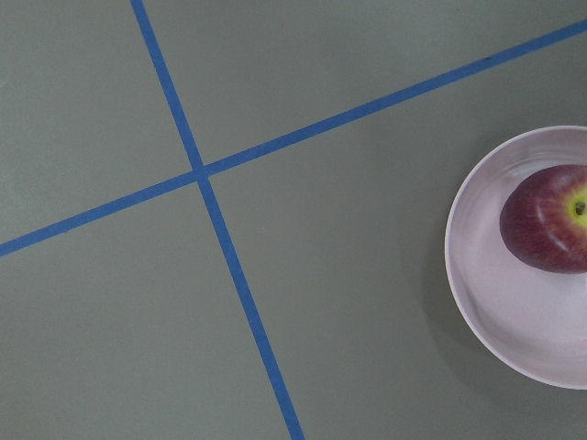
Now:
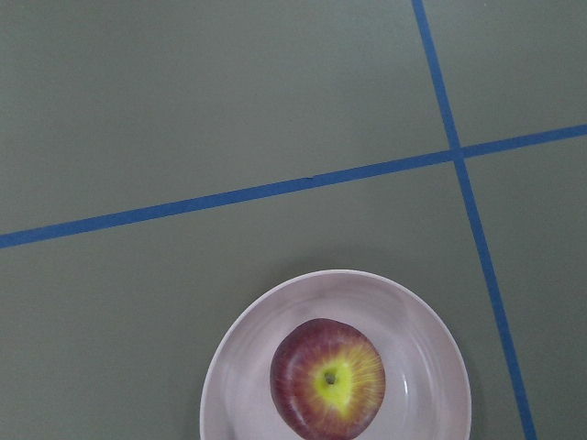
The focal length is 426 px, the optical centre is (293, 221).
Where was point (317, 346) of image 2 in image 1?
[563, 180]
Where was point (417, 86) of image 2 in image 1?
out of view
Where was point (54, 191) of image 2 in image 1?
[266, 111]
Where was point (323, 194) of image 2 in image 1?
[505, 69]
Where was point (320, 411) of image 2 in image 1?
[582, 233]
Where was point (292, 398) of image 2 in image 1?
[549, 229]
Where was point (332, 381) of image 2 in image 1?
[580, 211]
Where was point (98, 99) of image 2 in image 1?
[284, 25]
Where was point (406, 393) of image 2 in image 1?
out of view
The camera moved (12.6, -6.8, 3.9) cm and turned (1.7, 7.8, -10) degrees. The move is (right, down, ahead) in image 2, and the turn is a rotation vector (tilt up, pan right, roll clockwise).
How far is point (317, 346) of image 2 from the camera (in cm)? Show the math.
In image 1: (563, 180)
Lens distortion: small
With the camera's turn undone = (563, 180) rotated by (-1.7, -7.8, 10) degrees = (489, 234)
Disparity in x = 489 − 317 = 172 px
Pixels from centre = 489 − 293 = 196 px
Depth = (focal length × move right − pixels from centre × move ahead) ÷ disparity = (426 × 12.6 − 196 × 3.9) ÷ 172 = (5367.6 − 764.4) ÷ 172 = 4603.2 ÷ 172 = 26.8 cm
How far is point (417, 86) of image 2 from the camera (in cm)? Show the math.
In image 1: out of view, so can't triangulate
Estimated depth ≈ 37.8 cm
